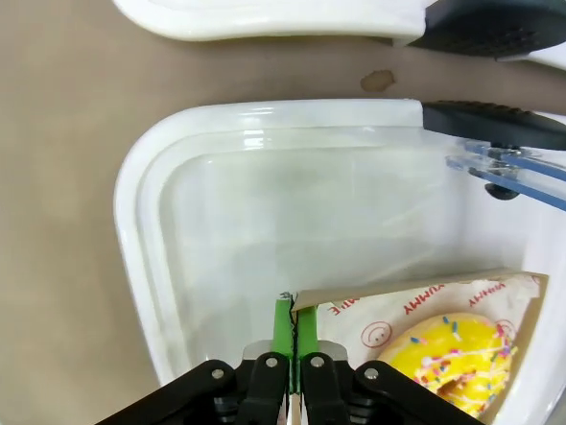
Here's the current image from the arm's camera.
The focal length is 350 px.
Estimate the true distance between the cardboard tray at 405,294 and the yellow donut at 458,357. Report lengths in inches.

1.8 in

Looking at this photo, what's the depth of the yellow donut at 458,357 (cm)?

14.8 cm

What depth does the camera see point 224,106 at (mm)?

124 mm

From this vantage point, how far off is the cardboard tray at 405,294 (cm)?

15.8 cm

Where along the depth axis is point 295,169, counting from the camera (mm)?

149 mm

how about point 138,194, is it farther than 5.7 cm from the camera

yes

